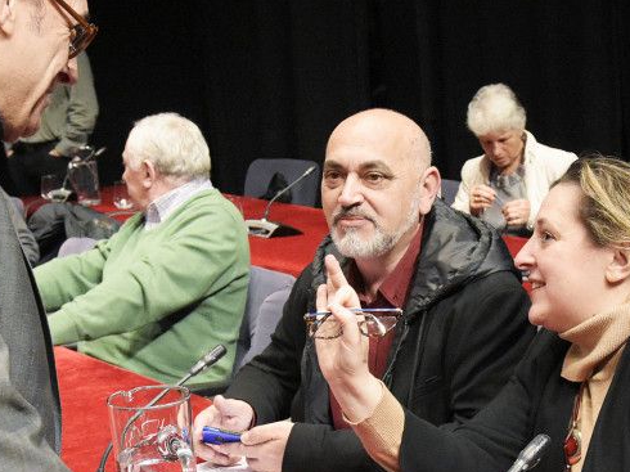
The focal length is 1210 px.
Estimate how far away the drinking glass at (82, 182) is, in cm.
541.4
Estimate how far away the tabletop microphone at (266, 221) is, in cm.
443.2
